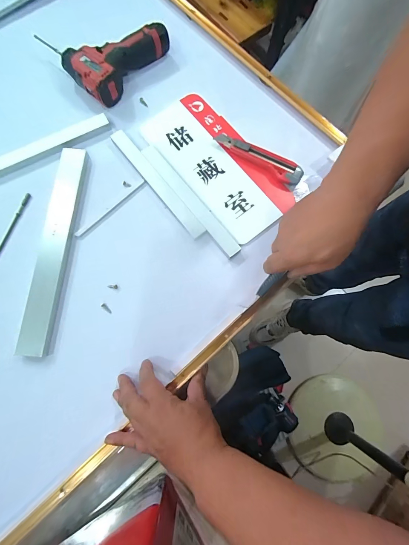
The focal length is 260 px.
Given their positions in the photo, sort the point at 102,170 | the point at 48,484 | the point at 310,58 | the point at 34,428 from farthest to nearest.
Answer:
the point at 310,58, the point at 102,170, the point at 34,428, the point at 48,484

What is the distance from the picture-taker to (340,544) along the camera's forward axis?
18.5cm

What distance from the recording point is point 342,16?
687 millimetres

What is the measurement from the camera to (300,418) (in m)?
1.08

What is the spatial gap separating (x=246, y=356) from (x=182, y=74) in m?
0.77

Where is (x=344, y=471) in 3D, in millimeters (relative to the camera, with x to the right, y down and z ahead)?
(540, 769, 1008)

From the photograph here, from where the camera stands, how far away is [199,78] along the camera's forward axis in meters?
0.52

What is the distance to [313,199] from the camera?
1.004 feet

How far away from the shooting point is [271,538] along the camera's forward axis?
0.20 metres

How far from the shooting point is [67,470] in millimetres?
359

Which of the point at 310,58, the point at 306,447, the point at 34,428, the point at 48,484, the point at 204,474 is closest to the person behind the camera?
the point at 204,474

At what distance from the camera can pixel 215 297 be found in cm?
42.1

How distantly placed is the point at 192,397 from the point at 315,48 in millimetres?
1043

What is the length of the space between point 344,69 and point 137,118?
71.1 cm

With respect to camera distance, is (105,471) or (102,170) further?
(102,170)

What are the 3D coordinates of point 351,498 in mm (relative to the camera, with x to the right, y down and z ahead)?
(559, 860, 989)

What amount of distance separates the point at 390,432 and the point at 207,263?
1.25m

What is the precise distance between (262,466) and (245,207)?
361 mm

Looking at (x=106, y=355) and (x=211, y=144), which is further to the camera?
(x=211, y=144)

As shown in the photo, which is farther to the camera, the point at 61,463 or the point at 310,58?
the point at 310,58

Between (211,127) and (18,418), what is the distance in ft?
1.93

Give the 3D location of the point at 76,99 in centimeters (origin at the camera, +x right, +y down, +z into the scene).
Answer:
(-25.1, -33.9, 50.9)

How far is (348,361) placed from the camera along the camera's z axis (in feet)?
3.81
